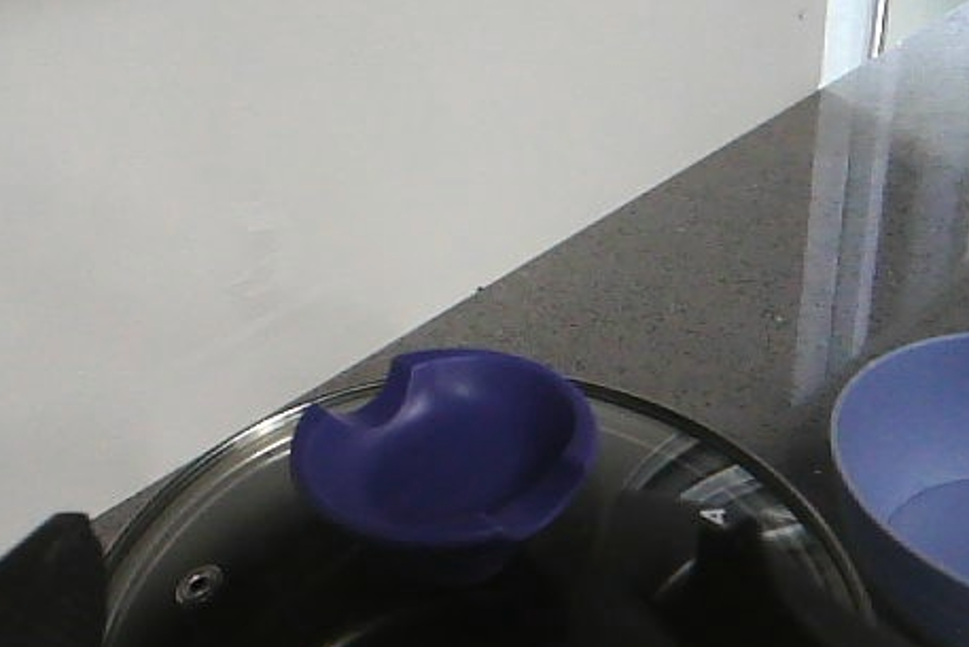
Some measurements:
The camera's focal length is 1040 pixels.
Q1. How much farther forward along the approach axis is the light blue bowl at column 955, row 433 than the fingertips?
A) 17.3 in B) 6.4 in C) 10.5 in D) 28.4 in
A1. C) 10.5 in

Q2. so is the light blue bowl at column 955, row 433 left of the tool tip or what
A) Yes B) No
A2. B) No

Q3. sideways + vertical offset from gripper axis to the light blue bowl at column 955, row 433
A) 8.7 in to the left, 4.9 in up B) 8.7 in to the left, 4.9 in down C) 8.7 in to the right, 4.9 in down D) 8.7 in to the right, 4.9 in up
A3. C) 8.7 in to the right, 4.9 in down

